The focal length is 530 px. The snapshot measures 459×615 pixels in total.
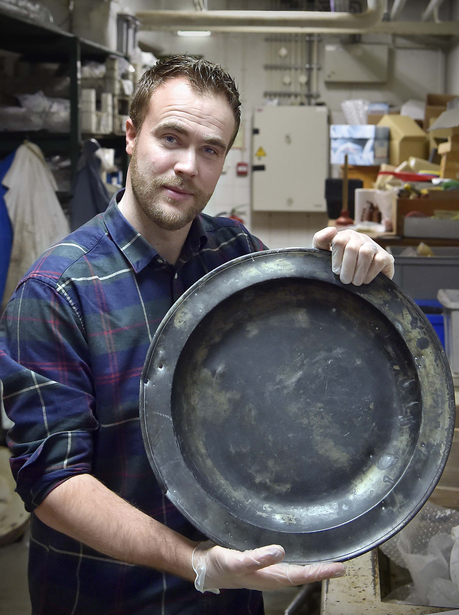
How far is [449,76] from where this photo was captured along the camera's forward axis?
617 centimetres

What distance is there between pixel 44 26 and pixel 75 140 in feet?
1.88

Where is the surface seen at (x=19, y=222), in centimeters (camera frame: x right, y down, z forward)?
(-107, -44, 273)

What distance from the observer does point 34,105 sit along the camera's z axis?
292 cm

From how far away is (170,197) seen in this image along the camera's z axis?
100cm

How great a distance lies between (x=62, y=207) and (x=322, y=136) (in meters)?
3.66

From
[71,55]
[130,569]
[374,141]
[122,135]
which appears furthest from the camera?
[374,141]

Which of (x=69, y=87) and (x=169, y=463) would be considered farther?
(x=69, y=87)

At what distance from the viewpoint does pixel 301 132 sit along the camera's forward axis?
604cm

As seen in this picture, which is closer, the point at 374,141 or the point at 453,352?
the point at 453,352

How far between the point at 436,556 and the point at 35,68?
10.7 ft

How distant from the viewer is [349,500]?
87 cm

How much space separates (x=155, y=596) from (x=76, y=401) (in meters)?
0.41

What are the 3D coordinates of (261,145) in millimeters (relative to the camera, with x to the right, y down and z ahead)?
(370, -1858, 6109)

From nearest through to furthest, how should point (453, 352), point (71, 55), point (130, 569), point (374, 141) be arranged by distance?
point (130, 569), point (453, 352), point (71, 55), point (374, 141)

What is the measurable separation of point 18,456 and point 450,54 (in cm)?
683

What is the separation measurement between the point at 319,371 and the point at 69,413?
1.38 feet

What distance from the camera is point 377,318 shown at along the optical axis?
0.89 metres

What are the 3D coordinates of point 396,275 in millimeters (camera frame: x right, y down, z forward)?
(701, -136, 2242)

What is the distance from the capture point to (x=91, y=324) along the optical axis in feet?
3.10

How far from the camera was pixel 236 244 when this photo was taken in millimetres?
1260

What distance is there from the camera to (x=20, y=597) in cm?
227

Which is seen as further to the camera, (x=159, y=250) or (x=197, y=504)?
(x=159, y=250)
